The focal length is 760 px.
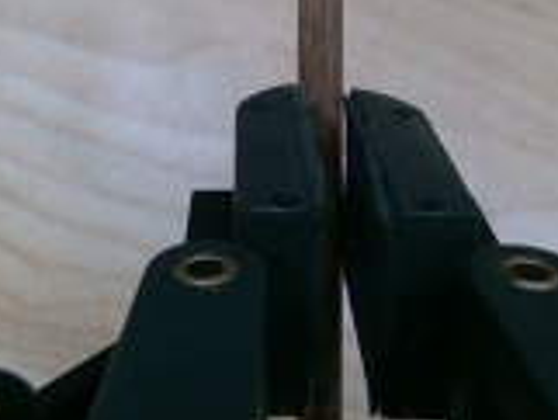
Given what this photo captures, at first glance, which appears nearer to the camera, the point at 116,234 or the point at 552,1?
the point at 116,234

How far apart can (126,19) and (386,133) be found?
0.109 metres

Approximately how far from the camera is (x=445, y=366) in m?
0.081

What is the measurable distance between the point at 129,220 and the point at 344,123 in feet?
0.245

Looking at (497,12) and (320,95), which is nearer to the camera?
(320,95)

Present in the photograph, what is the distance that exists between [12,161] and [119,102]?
27 millimetres

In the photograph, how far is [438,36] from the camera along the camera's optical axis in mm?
186

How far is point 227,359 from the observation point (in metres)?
0.062

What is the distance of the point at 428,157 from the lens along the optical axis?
8.7 cm

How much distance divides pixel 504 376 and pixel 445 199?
0.066 ft

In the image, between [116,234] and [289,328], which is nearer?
[289,328]

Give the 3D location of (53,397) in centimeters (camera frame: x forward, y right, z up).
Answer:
(6.8, -2.0, -1.6)

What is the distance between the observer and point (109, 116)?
17.2 centimetres

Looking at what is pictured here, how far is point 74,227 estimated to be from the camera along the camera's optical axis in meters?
0.163

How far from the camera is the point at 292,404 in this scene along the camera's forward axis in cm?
8.3

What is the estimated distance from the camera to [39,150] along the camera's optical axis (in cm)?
16.8

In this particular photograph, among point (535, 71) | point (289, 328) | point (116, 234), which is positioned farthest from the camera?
point (535, 71)

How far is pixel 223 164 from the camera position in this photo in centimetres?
17.0

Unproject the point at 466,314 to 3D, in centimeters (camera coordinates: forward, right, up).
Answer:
(7.4, 1.8, -1.0)

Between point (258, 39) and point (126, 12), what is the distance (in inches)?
1.32

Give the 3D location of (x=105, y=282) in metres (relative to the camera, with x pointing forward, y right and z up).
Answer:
(0.159, -0.036, -0.015)

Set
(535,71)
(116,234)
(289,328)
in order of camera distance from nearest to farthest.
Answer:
(289,328)
(116,234)
(535,71)
